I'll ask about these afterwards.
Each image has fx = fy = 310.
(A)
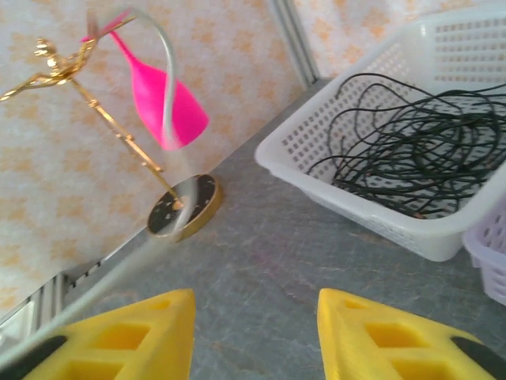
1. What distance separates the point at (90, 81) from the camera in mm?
558
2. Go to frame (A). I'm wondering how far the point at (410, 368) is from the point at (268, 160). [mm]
324
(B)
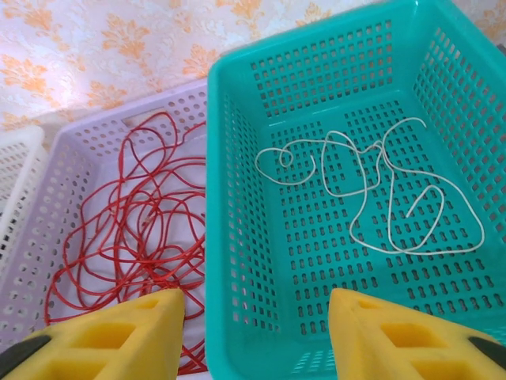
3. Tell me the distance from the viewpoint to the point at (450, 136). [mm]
312
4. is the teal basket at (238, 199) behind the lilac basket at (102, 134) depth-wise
no
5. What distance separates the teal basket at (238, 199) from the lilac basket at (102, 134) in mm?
272
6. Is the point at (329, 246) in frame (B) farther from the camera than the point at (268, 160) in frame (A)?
no
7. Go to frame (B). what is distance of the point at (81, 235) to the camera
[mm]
415
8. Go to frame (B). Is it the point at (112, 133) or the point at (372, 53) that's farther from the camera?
point at (112, 133)
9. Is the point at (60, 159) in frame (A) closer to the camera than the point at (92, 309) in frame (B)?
no
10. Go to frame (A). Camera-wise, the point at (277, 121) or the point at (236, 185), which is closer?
point at (236, 185)
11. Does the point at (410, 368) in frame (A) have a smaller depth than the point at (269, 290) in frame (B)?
yes
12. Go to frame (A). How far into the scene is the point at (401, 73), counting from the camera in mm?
478
